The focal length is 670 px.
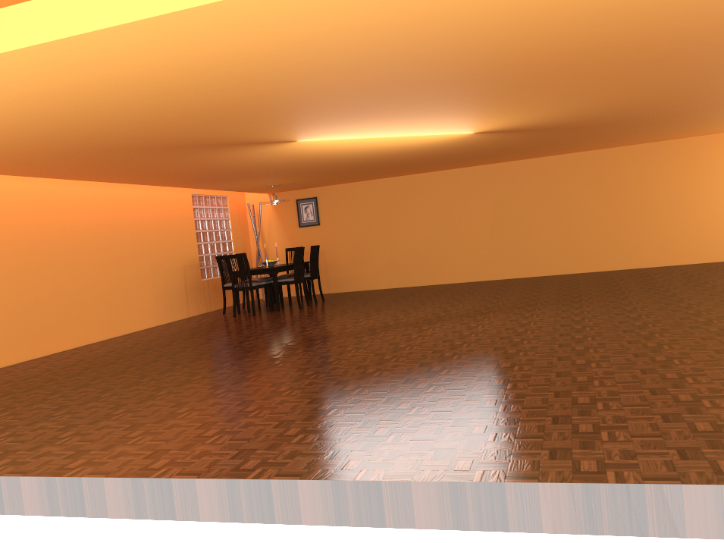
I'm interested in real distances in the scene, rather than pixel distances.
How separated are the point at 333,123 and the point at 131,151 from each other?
1.64 meters

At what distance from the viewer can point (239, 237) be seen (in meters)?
10.9

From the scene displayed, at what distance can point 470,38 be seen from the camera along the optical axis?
3.17m

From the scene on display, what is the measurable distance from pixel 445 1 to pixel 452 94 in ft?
6.09

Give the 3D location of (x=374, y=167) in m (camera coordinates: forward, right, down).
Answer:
(8.69, 0.17, -1.34)

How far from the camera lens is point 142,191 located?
8.47 m

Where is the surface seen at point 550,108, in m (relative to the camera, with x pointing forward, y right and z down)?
(5.48, 1.53, -1.32)

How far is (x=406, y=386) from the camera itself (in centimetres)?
370

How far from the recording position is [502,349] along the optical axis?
450cm

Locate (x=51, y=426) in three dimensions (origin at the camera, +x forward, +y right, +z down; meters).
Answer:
(3.62, -1.68, 0.84)

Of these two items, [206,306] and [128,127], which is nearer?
[128,127]

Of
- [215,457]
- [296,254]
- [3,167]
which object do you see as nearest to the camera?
[215,457]

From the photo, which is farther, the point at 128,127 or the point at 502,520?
the point at 128,127

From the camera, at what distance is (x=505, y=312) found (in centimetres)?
635

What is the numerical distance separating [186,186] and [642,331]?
5.81m

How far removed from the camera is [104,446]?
312 centimetres

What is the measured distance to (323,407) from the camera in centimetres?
342

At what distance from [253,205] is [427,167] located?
315 centimetres

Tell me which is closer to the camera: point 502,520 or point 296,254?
point 502,520

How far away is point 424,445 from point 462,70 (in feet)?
7.16

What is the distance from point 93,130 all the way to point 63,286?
3.19 m

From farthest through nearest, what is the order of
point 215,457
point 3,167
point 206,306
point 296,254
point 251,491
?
1. point 206,306
2. point 296,254
3. point 3,167
4. point 215,457
5. point 251,491

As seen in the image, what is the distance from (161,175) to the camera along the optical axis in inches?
279
